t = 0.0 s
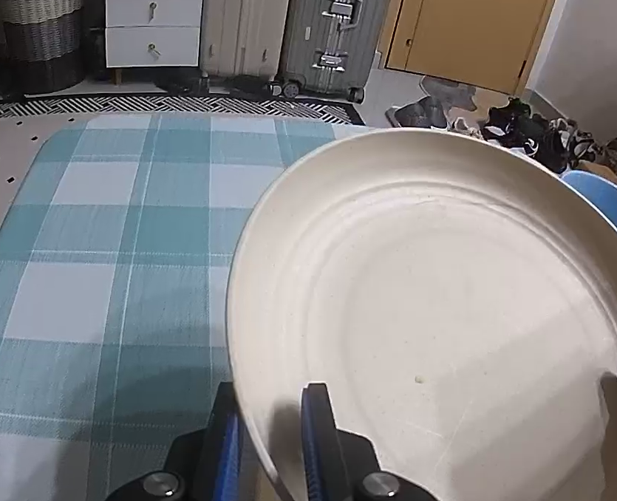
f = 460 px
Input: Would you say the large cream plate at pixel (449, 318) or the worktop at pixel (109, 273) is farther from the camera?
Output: The worktop, it's more distant.
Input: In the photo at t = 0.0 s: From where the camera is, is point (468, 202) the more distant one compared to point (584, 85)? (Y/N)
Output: N.
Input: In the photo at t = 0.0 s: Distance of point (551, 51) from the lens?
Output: About 2.77 m from the camera.
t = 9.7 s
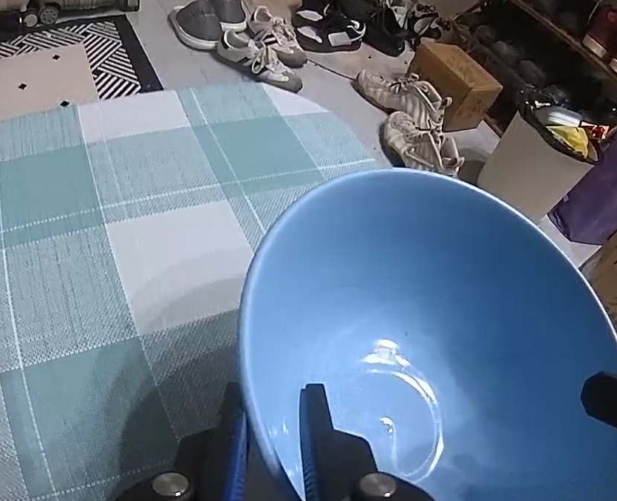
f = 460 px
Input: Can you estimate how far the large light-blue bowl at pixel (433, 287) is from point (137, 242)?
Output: ~0.19 m
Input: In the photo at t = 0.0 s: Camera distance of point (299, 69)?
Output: Close to 2.06 m.
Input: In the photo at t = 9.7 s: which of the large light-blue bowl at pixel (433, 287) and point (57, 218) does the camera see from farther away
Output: That would be point (57, 218).
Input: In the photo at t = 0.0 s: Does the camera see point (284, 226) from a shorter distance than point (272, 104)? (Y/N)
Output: Y.
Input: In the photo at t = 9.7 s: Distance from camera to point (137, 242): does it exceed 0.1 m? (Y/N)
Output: Y.
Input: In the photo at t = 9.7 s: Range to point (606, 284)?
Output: That's 1.08 m.
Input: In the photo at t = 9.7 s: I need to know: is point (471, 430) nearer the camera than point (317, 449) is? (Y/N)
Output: N.
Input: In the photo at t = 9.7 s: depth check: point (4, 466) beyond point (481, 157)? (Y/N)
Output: N.
